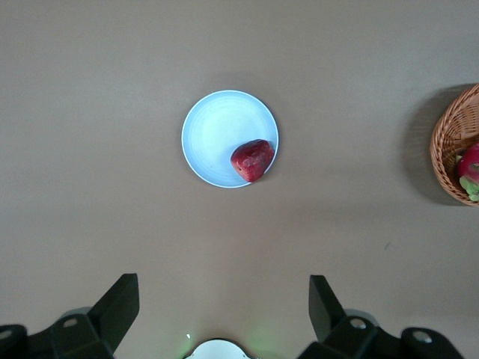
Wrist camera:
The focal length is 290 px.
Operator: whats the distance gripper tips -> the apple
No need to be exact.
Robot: 16 in
